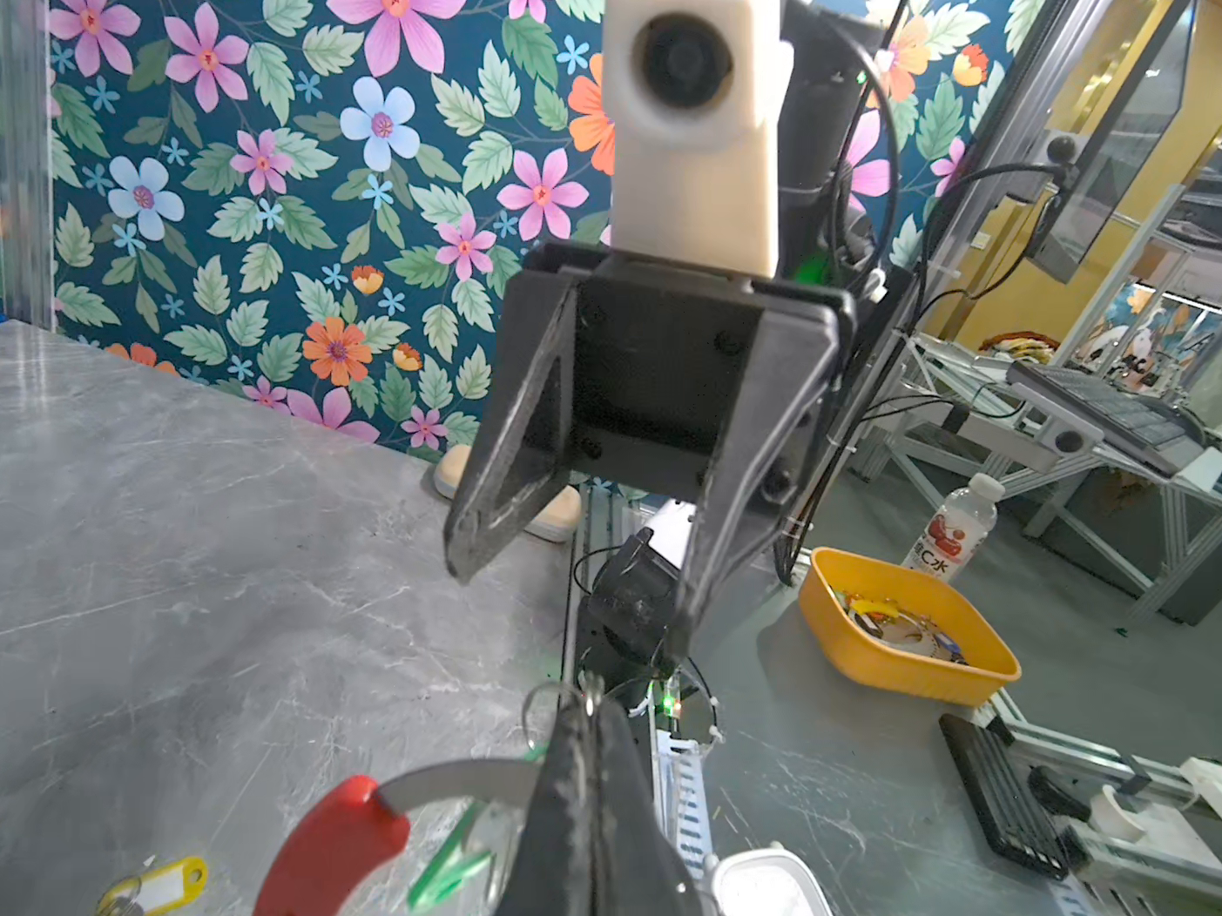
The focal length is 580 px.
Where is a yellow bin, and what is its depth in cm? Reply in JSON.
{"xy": [875, 665], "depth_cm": 63.3}
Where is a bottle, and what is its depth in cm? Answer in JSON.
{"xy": [962, 520], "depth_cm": 80.4}
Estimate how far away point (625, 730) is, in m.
0.085
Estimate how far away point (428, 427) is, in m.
0.799
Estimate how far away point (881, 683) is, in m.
0.647
